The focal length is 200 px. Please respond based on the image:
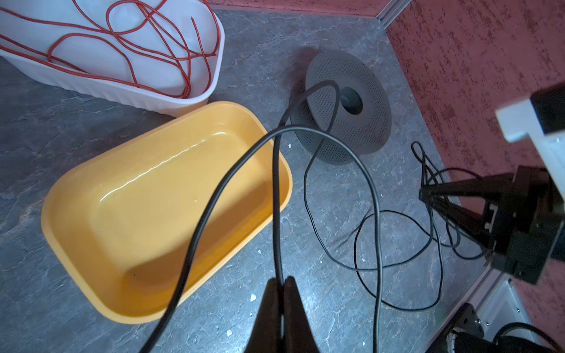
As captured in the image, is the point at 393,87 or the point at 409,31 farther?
the point at 409,31

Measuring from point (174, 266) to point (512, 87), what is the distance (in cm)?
76.3

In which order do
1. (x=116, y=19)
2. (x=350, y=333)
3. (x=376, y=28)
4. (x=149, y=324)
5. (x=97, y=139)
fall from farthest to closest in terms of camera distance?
(x=376, y=28) → (x=350, y=333) → (x=116, y=19) → (x=97, y=139) → (x=149, y=324)

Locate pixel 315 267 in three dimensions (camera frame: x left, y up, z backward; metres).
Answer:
(-0.060, -0.147, -0.338)

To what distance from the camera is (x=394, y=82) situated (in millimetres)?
550

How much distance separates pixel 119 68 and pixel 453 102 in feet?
2.513

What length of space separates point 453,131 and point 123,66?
0.781m

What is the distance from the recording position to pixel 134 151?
23.0 centimetres

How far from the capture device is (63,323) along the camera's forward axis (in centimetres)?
21.3

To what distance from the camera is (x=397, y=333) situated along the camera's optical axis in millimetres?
371

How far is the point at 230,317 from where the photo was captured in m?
0.273

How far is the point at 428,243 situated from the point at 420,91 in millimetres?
429

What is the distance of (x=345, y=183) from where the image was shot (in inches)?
15.93

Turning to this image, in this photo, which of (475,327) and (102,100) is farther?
(475,327)

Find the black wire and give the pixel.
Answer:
(276, 183)

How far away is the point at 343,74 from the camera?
377mm

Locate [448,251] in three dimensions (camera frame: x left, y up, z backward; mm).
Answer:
(-406, -171, -479)

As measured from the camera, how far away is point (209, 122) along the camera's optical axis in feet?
0.939
